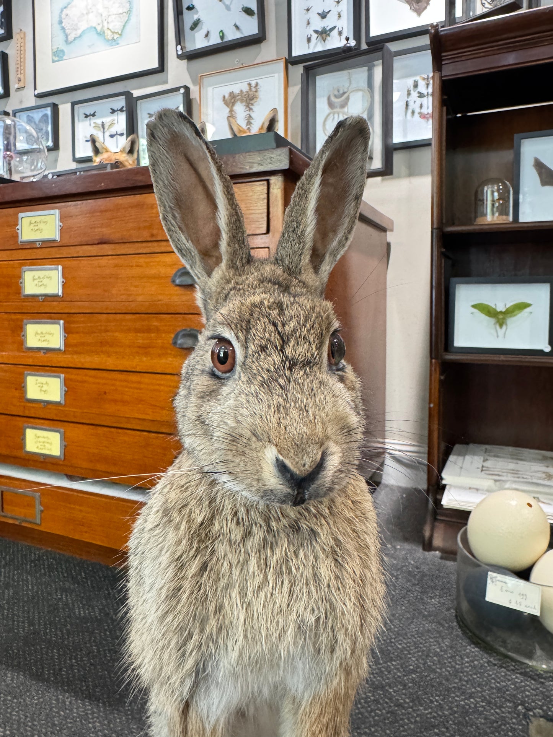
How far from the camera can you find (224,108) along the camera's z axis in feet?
4.42

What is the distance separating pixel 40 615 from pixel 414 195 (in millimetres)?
1152

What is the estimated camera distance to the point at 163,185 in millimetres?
412

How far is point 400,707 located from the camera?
593 mm

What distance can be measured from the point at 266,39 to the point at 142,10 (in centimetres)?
41

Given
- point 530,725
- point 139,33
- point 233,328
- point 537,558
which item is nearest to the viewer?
point 233,328

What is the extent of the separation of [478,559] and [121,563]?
542mm

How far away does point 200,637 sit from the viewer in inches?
15.6

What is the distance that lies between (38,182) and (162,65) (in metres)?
0.86

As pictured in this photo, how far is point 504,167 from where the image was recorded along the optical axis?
3.80 feet

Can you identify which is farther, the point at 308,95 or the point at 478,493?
the point at 308,95

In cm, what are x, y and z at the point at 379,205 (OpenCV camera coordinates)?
(26, -40, 122)

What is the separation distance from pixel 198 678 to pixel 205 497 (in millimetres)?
150

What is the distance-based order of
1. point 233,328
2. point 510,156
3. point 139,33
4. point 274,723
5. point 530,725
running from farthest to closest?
point 139,33 > point 510,156 > point 530,725 > point 274,723 > point 233,328

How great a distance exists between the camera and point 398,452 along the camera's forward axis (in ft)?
1.65

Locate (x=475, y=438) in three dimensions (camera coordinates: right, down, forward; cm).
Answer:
(50, 18, 124)

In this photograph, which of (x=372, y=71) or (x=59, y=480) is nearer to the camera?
(x=59, y=480)

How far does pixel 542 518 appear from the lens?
2.18 ft

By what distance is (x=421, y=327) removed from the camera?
1199mm

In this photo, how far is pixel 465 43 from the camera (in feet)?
2.86

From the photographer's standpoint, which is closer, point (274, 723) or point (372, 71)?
point (274, 723)

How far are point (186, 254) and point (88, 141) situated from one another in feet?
4.51

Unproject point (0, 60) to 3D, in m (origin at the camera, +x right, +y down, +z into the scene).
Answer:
(-0.92, -1.02, 1.63)
